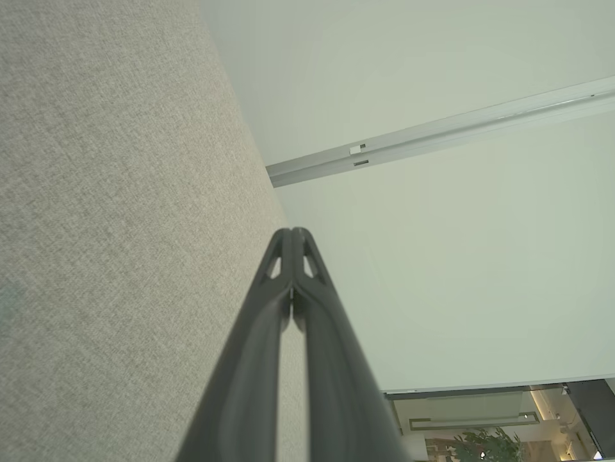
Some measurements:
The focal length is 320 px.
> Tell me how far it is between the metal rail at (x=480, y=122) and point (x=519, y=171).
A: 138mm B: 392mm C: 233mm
A: 138mm
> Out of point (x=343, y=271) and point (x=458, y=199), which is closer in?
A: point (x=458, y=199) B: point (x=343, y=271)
A: point (x=458, y=199)
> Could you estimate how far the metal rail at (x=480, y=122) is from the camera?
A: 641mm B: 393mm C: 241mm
A: 641mm
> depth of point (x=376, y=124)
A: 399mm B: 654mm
B: 654mm
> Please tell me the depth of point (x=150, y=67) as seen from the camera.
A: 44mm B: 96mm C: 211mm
C: 211mm
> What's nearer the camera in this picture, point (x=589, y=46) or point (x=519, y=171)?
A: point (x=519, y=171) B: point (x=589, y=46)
B: point (x=589, y=46)
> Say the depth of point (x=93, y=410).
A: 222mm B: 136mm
B: 136mm
